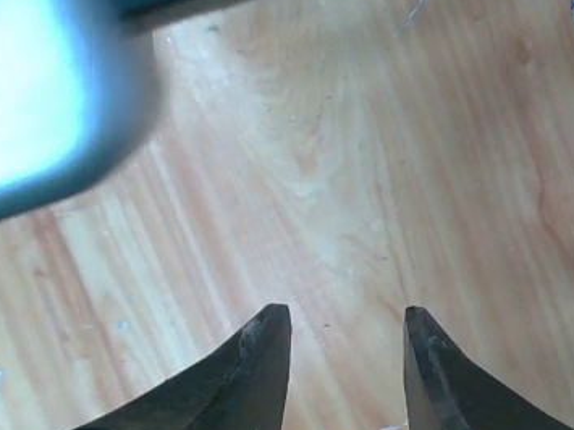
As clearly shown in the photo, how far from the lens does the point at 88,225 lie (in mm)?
262

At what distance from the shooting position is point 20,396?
272 mm

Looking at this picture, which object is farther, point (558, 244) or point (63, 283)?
point (63, 283)

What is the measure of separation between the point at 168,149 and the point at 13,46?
8.63 inches

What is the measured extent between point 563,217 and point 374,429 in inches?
4.33

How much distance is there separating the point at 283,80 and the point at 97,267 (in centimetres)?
10.5

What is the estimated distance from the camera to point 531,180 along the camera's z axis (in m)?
0.226

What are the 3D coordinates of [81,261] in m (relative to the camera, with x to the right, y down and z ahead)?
(-0.081, 0.019, 0.263)

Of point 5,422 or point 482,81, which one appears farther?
point 5,422

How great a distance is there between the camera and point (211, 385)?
0.319ft

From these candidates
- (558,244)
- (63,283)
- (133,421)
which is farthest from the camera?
(63,283)

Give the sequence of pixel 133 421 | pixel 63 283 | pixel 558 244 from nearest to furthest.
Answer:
pixel 133 421 < pixel 558 244 < pixel 63 283

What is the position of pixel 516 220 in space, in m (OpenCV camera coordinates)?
(0.086, 0.002, 0.228)

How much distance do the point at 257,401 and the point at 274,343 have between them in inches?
0.74

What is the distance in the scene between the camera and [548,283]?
22.6 cm

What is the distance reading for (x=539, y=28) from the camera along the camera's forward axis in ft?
0.732

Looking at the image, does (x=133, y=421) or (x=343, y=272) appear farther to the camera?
(x=343, y=272)

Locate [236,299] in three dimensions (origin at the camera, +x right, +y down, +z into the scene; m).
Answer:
(-0.019, 0.034, 0.251)

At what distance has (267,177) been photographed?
0.247 meters

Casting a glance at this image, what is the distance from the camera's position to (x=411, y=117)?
9.23 inches

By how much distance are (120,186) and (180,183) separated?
0.024m

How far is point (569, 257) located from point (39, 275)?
209 millimetres

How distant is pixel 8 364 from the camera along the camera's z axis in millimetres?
272
